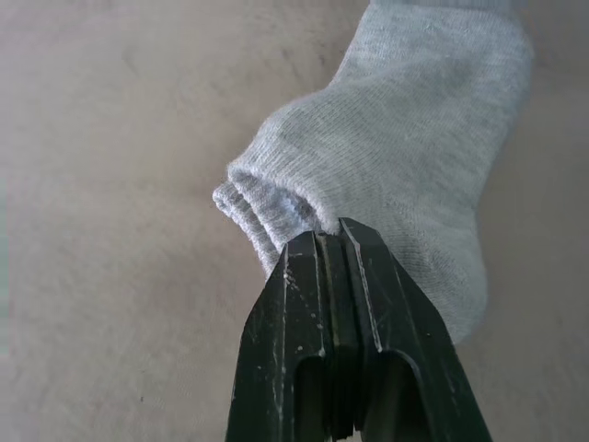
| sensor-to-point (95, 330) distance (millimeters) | 102 |
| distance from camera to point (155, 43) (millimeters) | 151 |
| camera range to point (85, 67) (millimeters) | 140 |
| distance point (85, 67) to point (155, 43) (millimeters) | 29 |
